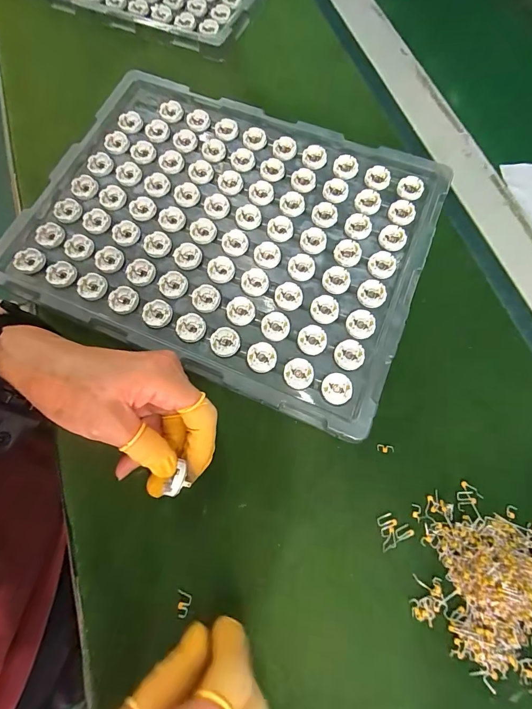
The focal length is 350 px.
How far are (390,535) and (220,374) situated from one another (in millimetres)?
164

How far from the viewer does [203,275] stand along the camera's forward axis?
0.983ft

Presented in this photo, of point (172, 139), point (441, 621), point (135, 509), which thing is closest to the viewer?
point (441, 621)

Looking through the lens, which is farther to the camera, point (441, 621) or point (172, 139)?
point (172, 139)

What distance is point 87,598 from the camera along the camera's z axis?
0.272m

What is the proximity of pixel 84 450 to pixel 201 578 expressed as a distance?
0.408 ft

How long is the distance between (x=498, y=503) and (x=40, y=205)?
1.462 feet

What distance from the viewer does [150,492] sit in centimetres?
26.5

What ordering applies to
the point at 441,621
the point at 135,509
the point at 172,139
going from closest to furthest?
the point at 441,621, the point at 135,509, the point at 172,139

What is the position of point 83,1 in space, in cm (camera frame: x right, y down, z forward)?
(-21.7, -42.0, 37.6)

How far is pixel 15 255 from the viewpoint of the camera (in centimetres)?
31.0

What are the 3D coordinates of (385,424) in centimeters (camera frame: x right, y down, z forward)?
(9.0, 5.0, 26.9)

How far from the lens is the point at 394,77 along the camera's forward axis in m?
0.361

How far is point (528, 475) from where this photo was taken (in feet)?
0.841

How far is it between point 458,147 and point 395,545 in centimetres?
36.0

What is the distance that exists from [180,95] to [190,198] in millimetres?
128

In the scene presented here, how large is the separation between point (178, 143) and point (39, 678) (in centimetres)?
52.2

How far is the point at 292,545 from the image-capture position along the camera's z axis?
0.263m

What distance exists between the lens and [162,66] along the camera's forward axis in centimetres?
38.2

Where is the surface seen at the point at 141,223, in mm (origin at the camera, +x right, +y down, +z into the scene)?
(-112, -121, 311)

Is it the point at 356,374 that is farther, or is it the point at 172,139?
the point at 172,139

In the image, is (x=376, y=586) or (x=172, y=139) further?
(x=172, y=139)

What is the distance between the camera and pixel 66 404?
22.3cm
